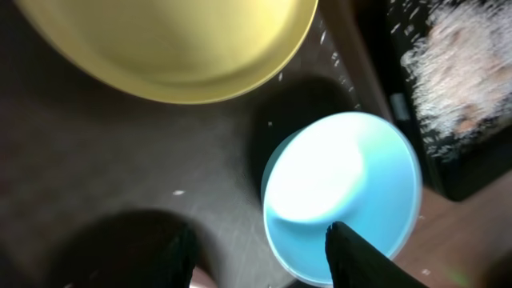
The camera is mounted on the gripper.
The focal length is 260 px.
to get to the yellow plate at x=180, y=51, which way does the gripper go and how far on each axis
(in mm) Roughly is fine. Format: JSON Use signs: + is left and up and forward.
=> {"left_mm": 53, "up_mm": 51, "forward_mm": 118}
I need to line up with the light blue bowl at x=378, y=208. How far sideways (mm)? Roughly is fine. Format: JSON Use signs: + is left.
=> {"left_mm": -99}
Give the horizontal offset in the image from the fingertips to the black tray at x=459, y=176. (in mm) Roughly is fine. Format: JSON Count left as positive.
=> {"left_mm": -190}
